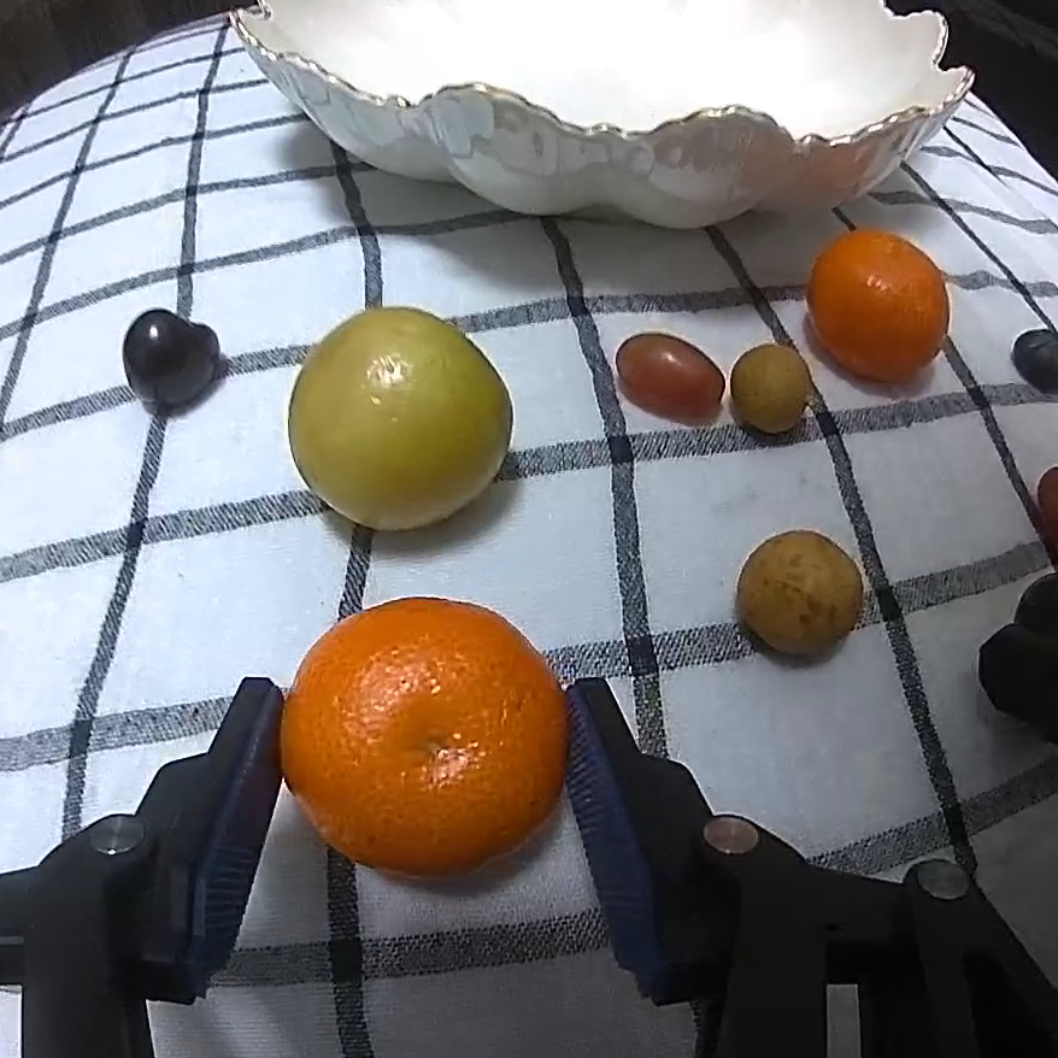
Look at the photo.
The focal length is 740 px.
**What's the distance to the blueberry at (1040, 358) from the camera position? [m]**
About 0.171 meters.

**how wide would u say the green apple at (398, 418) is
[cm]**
About 4.5 centimeters.

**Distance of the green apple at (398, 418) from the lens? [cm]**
About 14.4 centimeters.

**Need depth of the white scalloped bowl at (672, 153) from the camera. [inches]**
About 6.5 inches.

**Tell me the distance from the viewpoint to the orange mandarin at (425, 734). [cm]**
About 9.9 centimeters.

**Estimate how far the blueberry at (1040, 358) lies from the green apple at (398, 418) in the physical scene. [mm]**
About 207 millimeters.

